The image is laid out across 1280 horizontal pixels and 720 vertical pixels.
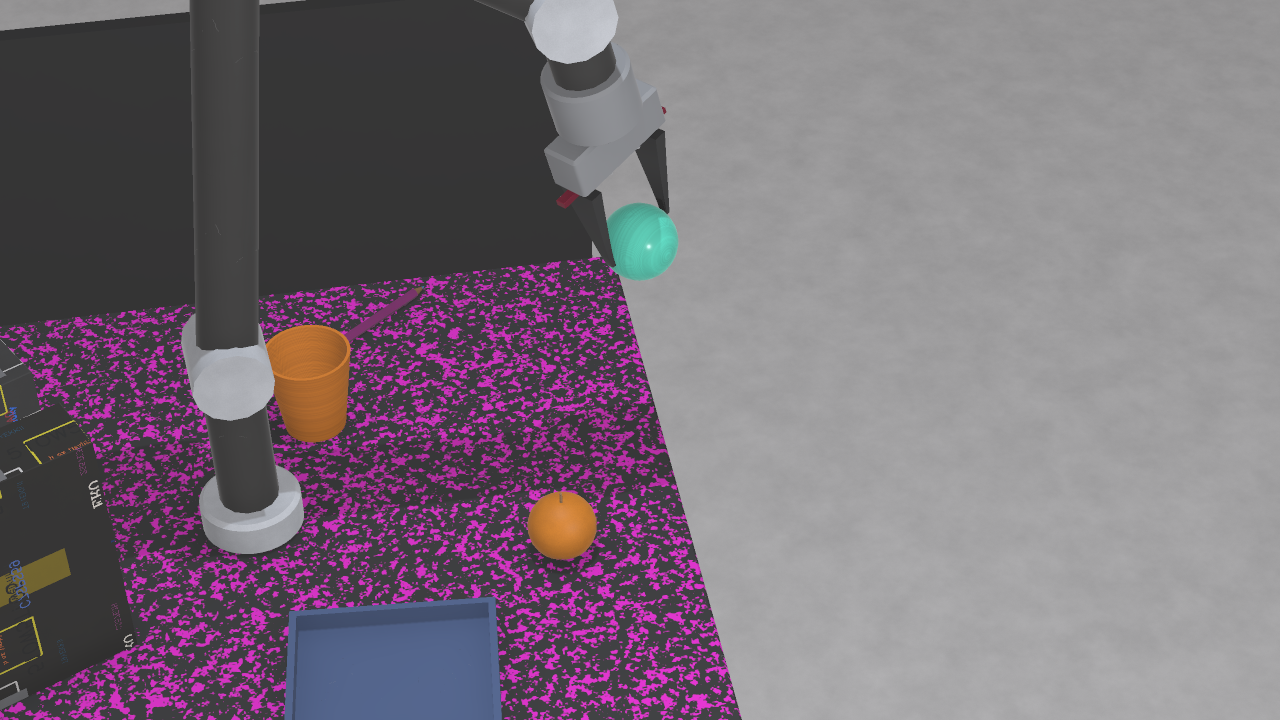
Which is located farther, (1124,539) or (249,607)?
(1124,539)

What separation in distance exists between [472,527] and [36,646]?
38.9cm

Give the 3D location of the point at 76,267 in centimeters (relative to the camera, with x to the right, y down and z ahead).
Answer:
(-61.7, -10.1, 248.6)

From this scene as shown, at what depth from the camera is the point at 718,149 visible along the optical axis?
146.20 inches

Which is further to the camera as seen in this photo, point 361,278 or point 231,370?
point 361,278

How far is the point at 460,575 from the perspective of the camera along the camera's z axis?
195.7 centimetres

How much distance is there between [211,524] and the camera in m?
1.968

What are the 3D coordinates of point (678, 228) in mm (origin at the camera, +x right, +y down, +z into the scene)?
(60, -205, 3547)

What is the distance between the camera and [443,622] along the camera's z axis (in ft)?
6.266

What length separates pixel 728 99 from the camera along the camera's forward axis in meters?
3.828

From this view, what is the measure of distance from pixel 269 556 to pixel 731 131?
1.918 m

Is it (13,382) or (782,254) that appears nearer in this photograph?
(13,382)

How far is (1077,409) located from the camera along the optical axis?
3202 millimetres

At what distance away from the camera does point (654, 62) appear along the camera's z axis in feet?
12.865

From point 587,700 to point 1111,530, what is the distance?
134.6 cm

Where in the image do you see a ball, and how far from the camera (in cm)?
[642,241], 190.8 cm

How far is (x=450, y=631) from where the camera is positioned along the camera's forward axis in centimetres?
190.2

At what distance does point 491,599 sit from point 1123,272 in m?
1.792
